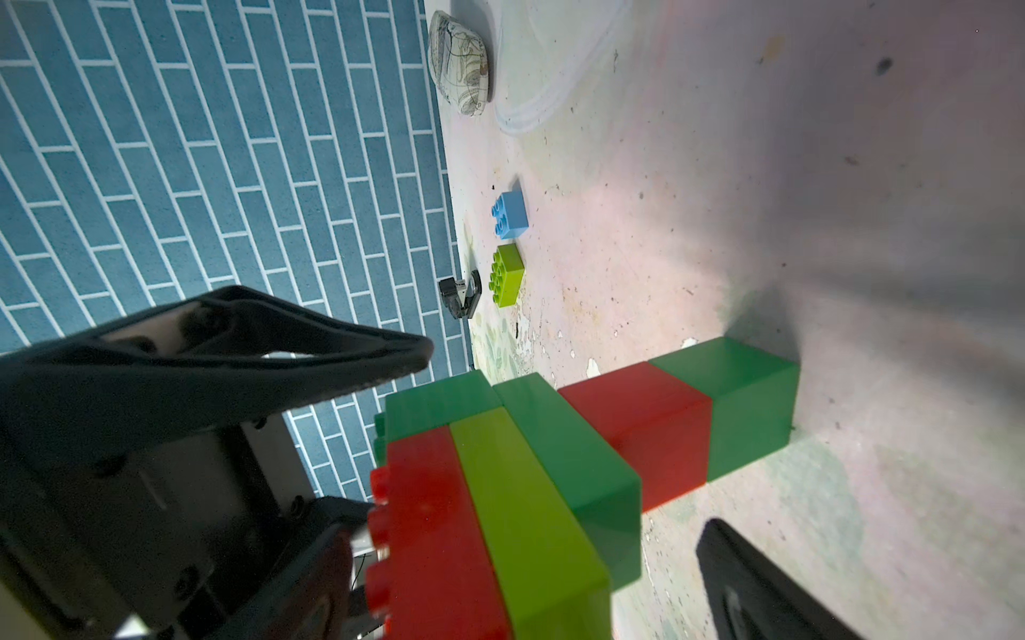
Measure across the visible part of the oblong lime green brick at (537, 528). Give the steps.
Physical size ≈ 1.9 cm
Edge pixels: (486, 545), (574, 517)
Size in the image = √((574 − 486)² + (545 − 517)²) = 92 px
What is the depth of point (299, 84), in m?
0.57
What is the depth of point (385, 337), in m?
0.13
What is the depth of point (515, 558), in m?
0.07
